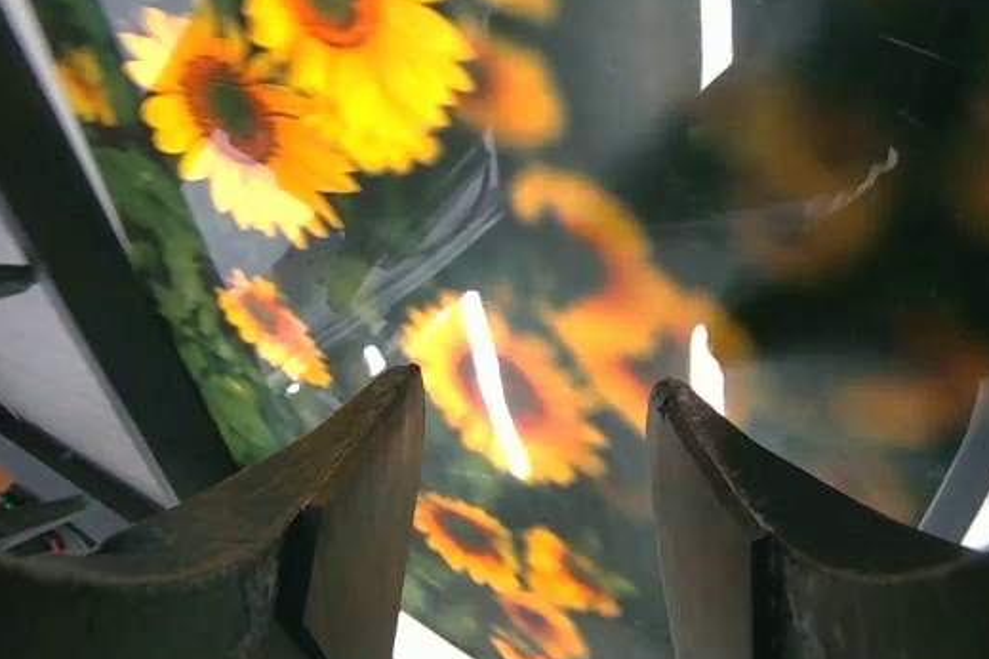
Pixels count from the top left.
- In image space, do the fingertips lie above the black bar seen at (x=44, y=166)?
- No
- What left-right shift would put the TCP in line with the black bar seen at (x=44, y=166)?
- Left 5.9 in
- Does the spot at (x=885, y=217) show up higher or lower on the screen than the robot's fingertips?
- Higher
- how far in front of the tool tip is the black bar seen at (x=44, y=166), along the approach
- 4.3 in
